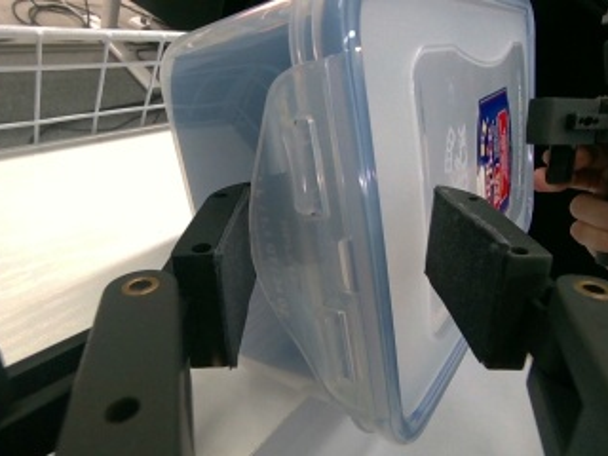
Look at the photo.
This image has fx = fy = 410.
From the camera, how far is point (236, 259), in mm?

The distance between the lens and point (236, 259) is 93 mm.

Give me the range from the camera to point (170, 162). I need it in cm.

The distance between the lens and point (170, 162) is 50.2 cm.

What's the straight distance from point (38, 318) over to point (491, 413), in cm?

Measured in 3D, the distance from point (38, 318) to point (491, 413) is 46.3 cm.

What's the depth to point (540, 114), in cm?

The range from the camera to point (540, 114) is 20.5 cm.

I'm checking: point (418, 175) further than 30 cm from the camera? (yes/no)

no

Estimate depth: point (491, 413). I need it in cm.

The depth of point (491, 413) is 46.1 cm.

